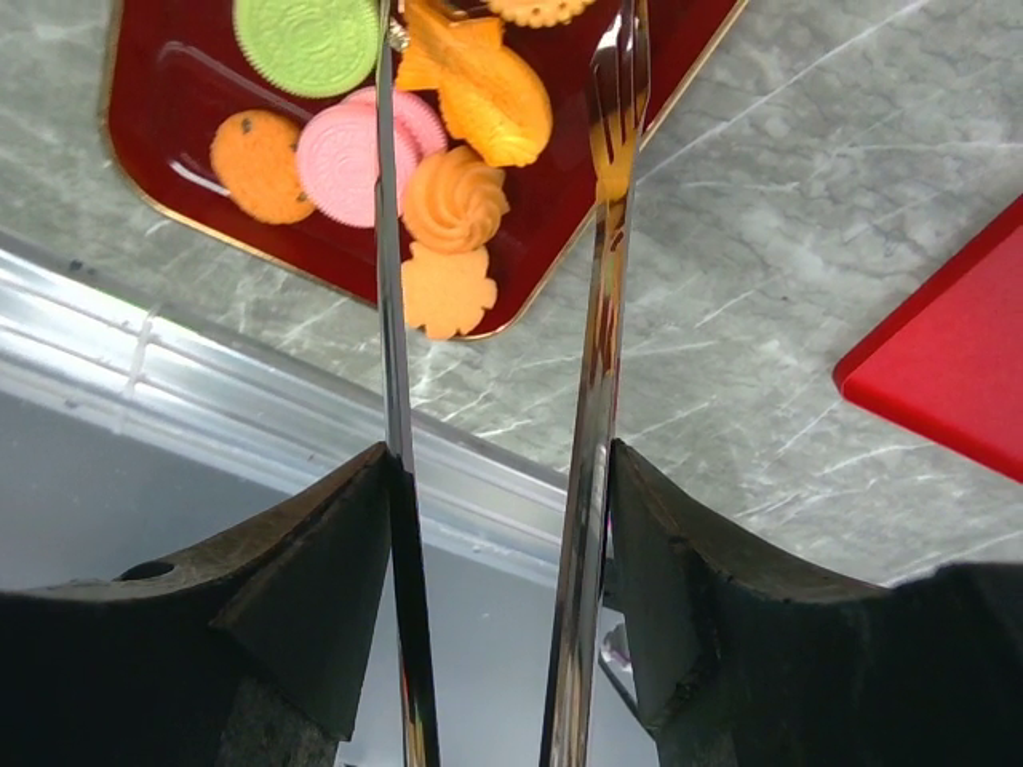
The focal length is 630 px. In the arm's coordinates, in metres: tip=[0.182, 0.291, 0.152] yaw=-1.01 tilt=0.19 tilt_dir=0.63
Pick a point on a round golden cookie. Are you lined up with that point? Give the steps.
Round golden cookie: at (253, 144)
Spot straight below the gripper: (517, 213)
Offset right in the picture ≈ -0.096 m
Offset up in the picture ≈ 0.031 m
Picture right, in the arm's axes = (cos(yaw), sin(yaw)) = (cos(-1.01), sin(-1.01)) = (0.532, -0.847)
Picture up, in the arm's axes = (-sin(yaw), cos(yaw)) = (0.847, 0.532)
Move = offset right × picture right + offset up × picture up = -0.096 × (0.532, -0.847) + 0.031 × (0.847, 0.532) = (-0.025, 0.098) m
Target = tip + move = (0.182, 0.291) + (-0.025, 0.098) = (0.157, 0.389) m
Length of the move = √((-0.025)² + 0.098²) = 0.101 m
Lined up (within 0.02 m)? 0.101 ≥ 0.02, so no
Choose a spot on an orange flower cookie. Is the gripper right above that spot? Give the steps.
Orange flower cookie: at (456, 203)
Spot straight below the gripper: (517, 213)
Offset right in the picture ≈ -0.021 m
Offset up in the picture ≈ 0.013 m
Picture right, in the arm's axes = (cos(yaw), sin(yaw)) = (cos(-1.01), sin(-1.01)) = (0.532, -0.847)
Picture up, in the arm's axes = (-sin(yaw), cos(yaw)) = (0.847, 0.532)
Move = offset right × picture right + offset up × picture up = -0.021 × (0.532, -0.847) + 0.013 × (0.847, 0.532) = (0.000, 0.025) m
Target = tip + move = (0.182, 0.291) + (0.000, 0.025) = (0.182, 0.316) m
Length of the move = √(0.000² + 0.025²) = 0.025 m
Lined up (within 0.02 m)? 0.025 ≥ 0.02, so no
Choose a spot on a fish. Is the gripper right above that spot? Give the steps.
Fish: at (496, 103)
Spot straight below the gripper: (517, 213)
Offset right in the picture ≈ -0.006 m
Offset up in the picture ≈ 0.047 m
Picture right, in the arm's axes = (cos(yaw), sin(yaw)) = (cos(-1.01), sin(-1.01)) = (0.532, -0.847)
Picture up, in the arm's axes = (-sin(yaw), cos(yaw)) = (0.847, 0.532)
Move = offset right × picture right + offset up × picture up = -0.006 × (0.532, -0.847) + 0.047 × (0.847, 0.532) = (0.037, 0.030) m
Target = tip + move = (0.182, 0.291) + (0.037, 0.030) = (0.219, 0.321) m
Length of the move = √(0.037² + 0.030²) = 0.048 m
Lined up (within 0.02 m)? 0.048 ≥ 0.02, so no
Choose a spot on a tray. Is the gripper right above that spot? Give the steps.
Tray: at (179, 75)
Spot straight below the gripper: (517, 213)
Offset right in the picture ≈ -0.118 m
Offset up in the picture ≈ 0.053 m
Picture right, in the arm's axes = (cos(yaw), sin(yaw)) = (cos(-1.01), sin(-1.01)) = (0.532, -0.847)
Picture up, in the arm's axes = (-sin(yaw), cos(yaw)) = (0.847, 0.532)
Move = offset right × picture right + offset up × picture up = -0.118 × (0.532, -0.847) + 0.053 × (0.847, 0.532) = (-0.018, 0.128) m
Target = tip + move = (0.182, 0.291) + (-0.018, 0.128) = (0.164, 0.419) m
Length of the move = √((-0.018)² + 0.128²) = 0.129 m
Lined up (within 0.02 m)? 0.129 ≥ 0.02, so no
